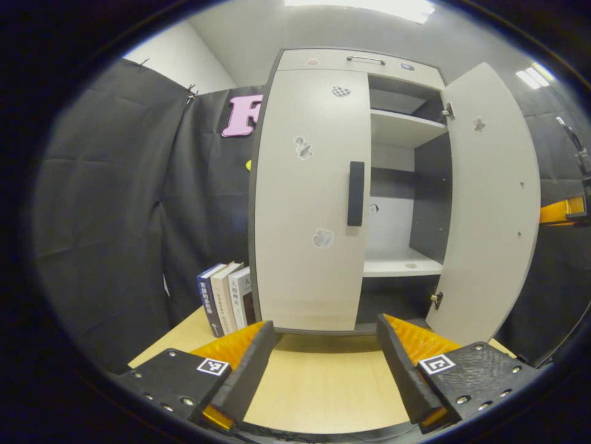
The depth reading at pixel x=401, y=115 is 41.1 centimeters.
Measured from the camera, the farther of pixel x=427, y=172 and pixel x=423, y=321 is pixel x=427, y=172.
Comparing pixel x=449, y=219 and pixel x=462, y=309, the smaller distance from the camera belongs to pixel x=462, y=309.
